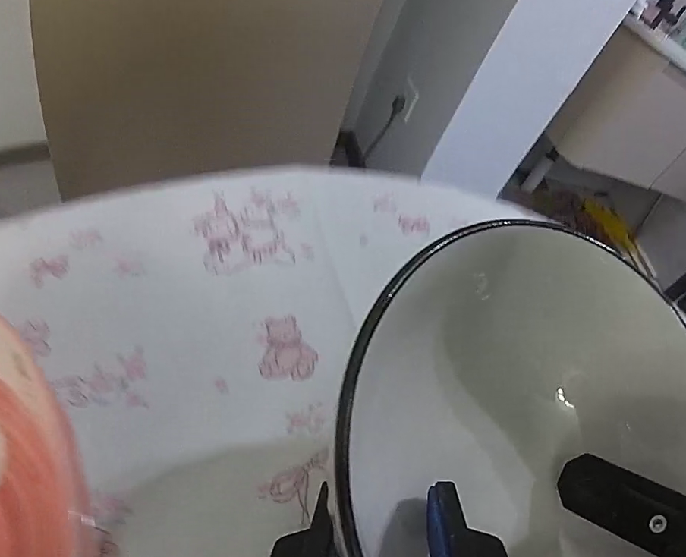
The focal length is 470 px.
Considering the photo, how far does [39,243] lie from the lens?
0.196 metres

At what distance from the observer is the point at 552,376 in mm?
135

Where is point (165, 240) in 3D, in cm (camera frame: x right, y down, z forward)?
(-8.5, -2.1, 21.4)

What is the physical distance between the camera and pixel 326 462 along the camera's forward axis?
168 mm

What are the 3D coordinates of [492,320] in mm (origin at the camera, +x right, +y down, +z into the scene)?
(42, 11, 128)

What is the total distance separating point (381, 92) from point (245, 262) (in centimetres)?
116.0

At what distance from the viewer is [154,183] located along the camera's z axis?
2.648 feet

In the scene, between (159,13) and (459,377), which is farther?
(159,13)

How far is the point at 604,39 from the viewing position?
0.760m

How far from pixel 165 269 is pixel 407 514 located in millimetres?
155

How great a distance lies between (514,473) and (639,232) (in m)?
1.985

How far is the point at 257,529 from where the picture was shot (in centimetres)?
14.7

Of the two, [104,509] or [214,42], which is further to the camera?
[214,42]

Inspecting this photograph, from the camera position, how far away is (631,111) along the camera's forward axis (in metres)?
0.911

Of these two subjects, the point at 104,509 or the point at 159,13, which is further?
the point at 159,13

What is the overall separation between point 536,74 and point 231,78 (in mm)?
593

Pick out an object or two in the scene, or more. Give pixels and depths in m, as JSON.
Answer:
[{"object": "desk", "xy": [202, 340], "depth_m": 0.188}]

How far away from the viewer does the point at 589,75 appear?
0.909 meters
